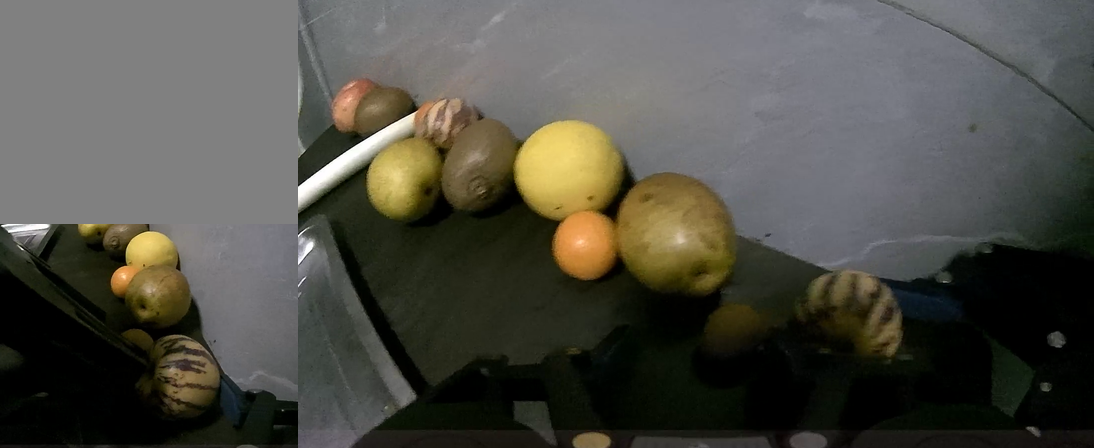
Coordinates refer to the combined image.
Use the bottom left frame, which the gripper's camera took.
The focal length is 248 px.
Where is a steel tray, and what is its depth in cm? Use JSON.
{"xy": [35, 234], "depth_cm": 34.5}
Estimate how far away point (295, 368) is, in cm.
12.6
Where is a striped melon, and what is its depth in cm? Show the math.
Pixel: (183, 377)
Endpoints: (166, 418), (196, 341)
Span in the image = √((196 - 166)² + (418 - 341)²) = 83 px
Physical span ≈ 4.3 cm
Depth = focal length × physical span / span in the image = 248 × 4.3 / 83 = 12.8 cm
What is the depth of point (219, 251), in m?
0.184
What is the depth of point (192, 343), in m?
0.130
